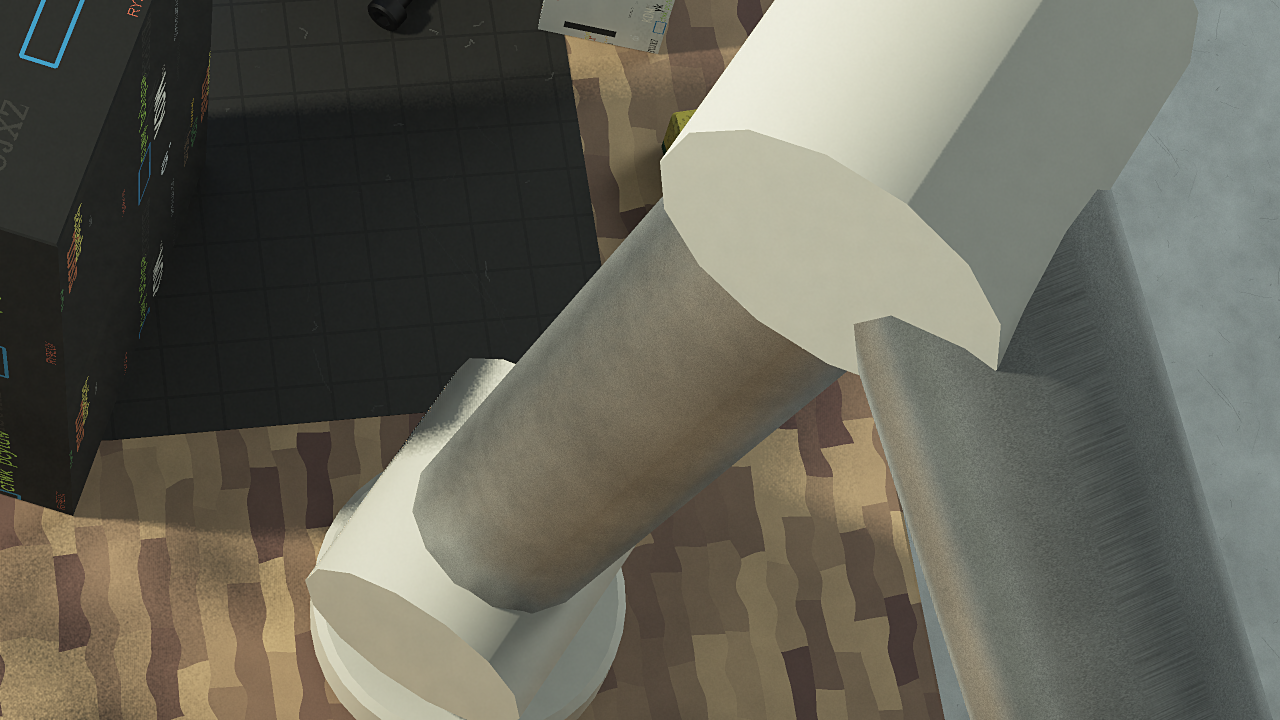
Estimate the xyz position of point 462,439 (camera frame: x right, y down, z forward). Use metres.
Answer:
(-0.070, 0.031, 1.235)

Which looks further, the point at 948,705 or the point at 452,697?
the point at 948,705

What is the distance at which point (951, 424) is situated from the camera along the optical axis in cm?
86.3

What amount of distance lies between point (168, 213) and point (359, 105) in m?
0.138

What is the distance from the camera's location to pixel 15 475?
4.613 ft

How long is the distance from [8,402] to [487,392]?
0.202 m

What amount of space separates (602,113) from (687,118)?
54 millimetres

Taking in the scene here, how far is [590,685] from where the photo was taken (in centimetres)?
140.5

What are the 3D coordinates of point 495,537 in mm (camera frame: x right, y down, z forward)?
(-56, 69, 1219)

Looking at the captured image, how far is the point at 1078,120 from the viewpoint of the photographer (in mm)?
843

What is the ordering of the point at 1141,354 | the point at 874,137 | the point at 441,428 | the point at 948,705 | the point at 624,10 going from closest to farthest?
the point at 874,137 → the point at 1141,354 → the point at 441,428 → the point at 624,10 → the point at 948,705

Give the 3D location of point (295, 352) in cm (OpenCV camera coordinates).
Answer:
(-16.3, -0.4, 148.3)

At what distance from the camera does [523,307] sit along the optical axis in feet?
4.950

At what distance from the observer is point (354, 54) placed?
5.080 feet

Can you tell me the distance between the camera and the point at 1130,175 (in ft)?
7.752

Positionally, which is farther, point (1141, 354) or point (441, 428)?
point (441, 428)

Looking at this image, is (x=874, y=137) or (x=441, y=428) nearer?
(x=874, y=137)

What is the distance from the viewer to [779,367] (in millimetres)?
976

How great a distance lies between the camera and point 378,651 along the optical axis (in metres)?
1.355

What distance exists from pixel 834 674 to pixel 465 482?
30.2cm

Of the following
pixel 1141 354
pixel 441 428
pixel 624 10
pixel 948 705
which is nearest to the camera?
pixel 1141 354

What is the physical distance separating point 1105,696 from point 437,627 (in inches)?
18.40

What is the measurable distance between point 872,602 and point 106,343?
37.8cm
